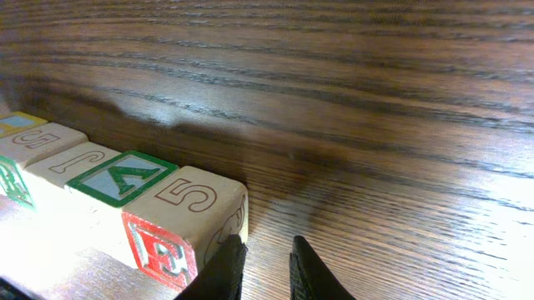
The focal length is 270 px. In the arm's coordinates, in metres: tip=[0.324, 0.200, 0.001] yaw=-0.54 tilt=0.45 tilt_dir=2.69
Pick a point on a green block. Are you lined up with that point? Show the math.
Green block: pixel (119, 179)
Where the gripper would land: (276, 228)
Gap right in the image ≈ -0.057 m
Gap up in the image ≈ 0.017 m
Image right, in the arm's axes = (cos(yaw), sin(yaw)) = (cos(-0.54), sin(-0.54)) = (0.858, -0.514)
Image up, in the arm's axes = (-sin(yaw), cos(yaw)) = (0.514, 0.858)
Move = gap right × image right + gap up × image up = -0.057 × (0.858, -0.514) + 0.017 × (0.514, 0.858) = (-0.040, 0.044) m
Target = tip + move = (0.324, 0.200) + (-0.040, 0.044) = (0.284, 0.244) m
Distance to move = √((-0.040)² + 0.044²) = 0.059 m
Lined up (within 0.02 m)? 0.059 ≥ 0.02, so no
